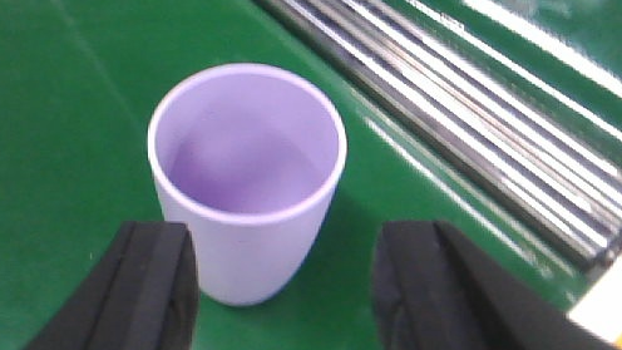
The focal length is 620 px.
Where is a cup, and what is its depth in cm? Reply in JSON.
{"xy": [248, 144], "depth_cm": 31.7}
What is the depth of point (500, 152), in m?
0.368
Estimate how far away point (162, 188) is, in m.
0.251
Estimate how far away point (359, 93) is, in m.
0.413
